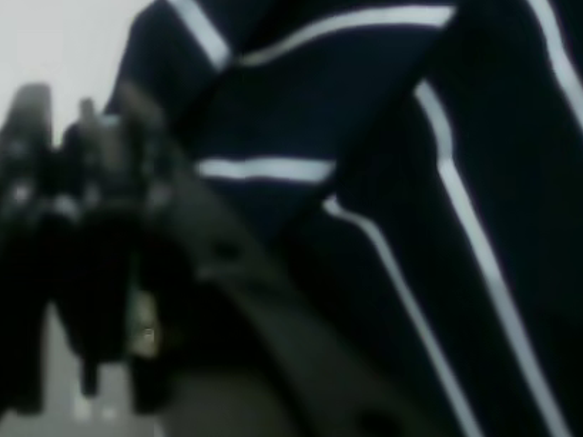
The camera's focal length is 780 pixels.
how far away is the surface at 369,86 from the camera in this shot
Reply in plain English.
The surface at 369,86 has a depth from the camera of 16.1 centimetres.

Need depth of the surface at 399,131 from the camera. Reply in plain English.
Measured from the camera, the surface at 399,131 is 16.6 centimetres away.

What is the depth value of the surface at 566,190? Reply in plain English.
The distance between the camera and the surface at 566,190 comes out to 17.6 centimetres.

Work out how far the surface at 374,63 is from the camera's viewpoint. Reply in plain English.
In this image, the depth of the surface at 374,63 is roughly 16.1 centimetres.

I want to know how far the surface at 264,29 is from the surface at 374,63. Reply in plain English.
The estimated distance from the surface at 374,63 to the surface at 264,29 is 2.2 centimetres.

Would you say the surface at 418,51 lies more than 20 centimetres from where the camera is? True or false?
false

